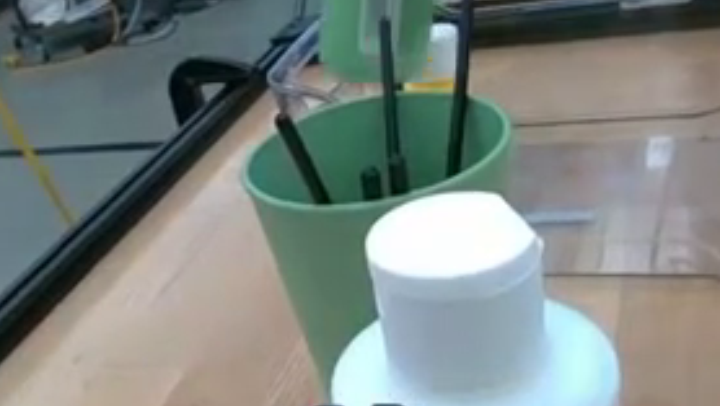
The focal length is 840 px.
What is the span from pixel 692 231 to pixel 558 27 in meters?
0.308

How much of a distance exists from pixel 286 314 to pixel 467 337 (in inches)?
11.51

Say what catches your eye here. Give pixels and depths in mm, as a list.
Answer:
- standing white bottle [477, 373]: 133 mm

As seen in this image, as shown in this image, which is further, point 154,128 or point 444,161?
point 154,128

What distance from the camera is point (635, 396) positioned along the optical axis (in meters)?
0.325

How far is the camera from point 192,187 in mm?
572

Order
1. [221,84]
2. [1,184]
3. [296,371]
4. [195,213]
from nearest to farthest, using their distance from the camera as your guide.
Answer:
[296,371] < [195,213] < [221,84] < [1,184]

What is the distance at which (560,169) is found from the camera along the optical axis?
500 mm

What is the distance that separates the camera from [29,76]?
13.904ft

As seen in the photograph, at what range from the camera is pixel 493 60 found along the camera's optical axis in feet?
2.218

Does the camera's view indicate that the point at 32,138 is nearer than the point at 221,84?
No

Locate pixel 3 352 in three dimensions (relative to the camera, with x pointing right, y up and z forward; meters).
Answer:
(-0.189, -0.079, 0.422)

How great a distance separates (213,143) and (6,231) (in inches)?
89.49

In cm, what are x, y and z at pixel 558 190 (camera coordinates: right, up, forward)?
(10.7, 0.6, 47.8)

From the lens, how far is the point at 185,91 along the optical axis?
716mm

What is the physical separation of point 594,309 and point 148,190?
31.3cm

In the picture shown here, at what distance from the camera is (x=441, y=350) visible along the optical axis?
13.1 cm

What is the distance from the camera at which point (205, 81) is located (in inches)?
27.65
